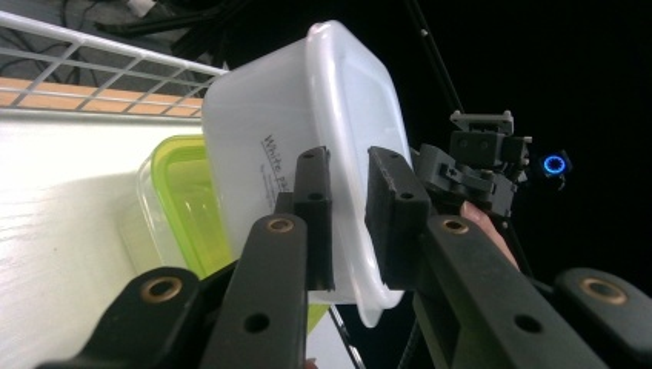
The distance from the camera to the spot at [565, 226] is 1089 mm.
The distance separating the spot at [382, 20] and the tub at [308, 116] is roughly 1230 mm.
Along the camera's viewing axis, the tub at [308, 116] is 124 mm out.
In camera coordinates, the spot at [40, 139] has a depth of 146 mm.
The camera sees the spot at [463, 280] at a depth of 56 mm.
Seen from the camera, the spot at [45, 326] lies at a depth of 123 mm.
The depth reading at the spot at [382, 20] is 1196 mm.
